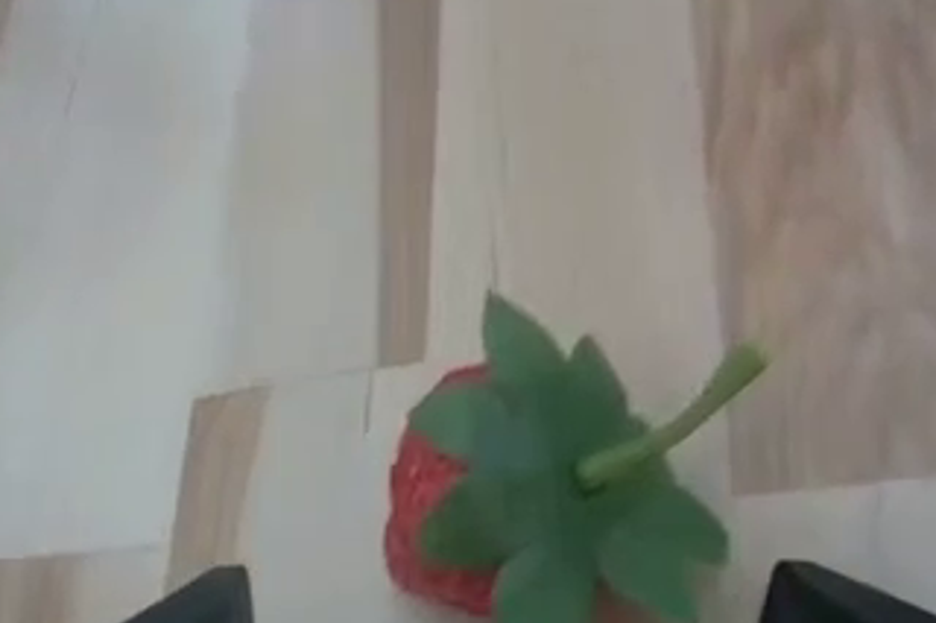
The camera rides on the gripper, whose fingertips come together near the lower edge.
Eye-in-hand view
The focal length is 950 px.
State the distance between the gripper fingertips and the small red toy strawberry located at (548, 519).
1.0 cm.

